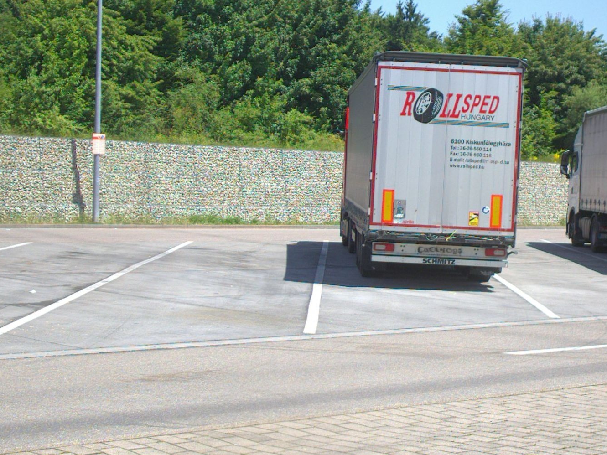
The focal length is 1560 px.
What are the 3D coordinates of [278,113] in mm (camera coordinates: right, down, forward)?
(-916, -4174, 57529)

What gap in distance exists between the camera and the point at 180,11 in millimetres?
56672

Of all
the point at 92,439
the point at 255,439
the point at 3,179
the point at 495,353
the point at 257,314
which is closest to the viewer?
the point at 255,439

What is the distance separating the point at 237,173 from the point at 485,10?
21844 mm

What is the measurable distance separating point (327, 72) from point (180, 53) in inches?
249

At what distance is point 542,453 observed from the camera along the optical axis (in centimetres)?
901

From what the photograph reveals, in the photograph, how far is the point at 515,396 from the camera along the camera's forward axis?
36.9ft

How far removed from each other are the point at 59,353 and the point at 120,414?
17.2 feet

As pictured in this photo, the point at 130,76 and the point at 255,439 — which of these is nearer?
the point at 255,439

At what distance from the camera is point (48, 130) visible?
50188mm

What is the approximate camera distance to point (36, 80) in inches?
1975

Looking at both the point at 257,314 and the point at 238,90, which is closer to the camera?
the point at 257,314

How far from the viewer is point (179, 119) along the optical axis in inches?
2153

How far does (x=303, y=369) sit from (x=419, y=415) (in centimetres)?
466

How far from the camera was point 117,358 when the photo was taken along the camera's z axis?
15.6 m

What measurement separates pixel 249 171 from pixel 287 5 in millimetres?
9379

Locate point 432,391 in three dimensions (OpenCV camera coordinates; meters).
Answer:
(1.05, 1.33, 12.74)

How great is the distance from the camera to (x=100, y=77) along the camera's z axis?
52.1 meters

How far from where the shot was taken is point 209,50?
56.5 meters

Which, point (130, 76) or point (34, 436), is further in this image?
point (130, 76)

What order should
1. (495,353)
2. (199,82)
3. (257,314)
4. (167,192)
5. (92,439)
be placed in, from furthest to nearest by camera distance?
1. (199,82)
2. (167,192)
3. (257,314)
4. (495,353)
5. (92,439)

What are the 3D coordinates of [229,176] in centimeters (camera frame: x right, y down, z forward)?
(-248, -171, 5244)

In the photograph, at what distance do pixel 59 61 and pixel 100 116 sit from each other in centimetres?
226
